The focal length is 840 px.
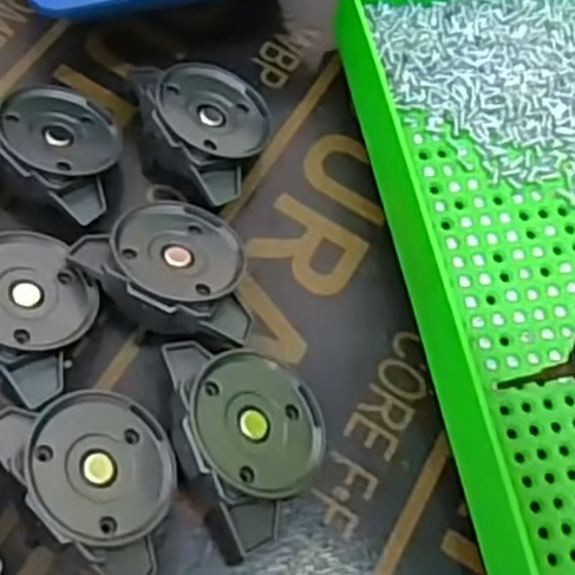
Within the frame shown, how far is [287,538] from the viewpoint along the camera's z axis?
10.06 inches

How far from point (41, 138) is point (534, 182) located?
17.0 cm

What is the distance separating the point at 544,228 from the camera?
0.967 ft

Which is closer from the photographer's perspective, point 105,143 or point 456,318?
point 456,318

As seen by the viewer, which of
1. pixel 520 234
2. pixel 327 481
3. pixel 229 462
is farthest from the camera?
pixel 520 234

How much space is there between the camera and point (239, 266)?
10.49 inches

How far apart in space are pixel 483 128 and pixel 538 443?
11.0 cm

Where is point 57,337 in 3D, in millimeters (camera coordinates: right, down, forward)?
(-68, 15, 248)

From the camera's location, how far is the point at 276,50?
325mm

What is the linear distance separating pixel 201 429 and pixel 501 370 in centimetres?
9.7

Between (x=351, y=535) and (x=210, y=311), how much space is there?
0.077 metres

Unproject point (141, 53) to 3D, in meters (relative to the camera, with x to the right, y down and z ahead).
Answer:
(-0.057, -0.091, 0.317)

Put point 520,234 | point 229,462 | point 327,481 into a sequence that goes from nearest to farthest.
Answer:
point 229,462 < point 327,481 < point 520,234

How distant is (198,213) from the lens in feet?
0.912

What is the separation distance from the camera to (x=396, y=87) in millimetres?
306

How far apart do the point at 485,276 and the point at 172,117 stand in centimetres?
11.6

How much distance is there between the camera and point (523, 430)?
266 millimetres

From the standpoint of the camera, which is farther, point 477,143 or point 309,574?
point 477,143

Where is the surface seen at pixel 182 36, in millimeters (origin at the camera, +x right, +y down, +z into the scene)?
(-41, -99, 322)

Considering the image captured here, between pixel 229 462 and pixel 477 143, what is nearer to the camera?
pixel 229 462

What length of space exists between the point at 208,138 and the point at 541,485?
0.147 meters

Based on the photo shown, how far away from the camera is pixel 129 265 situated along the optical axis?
25.3 centimetres

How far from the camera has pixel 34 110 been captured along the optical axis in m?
0.275
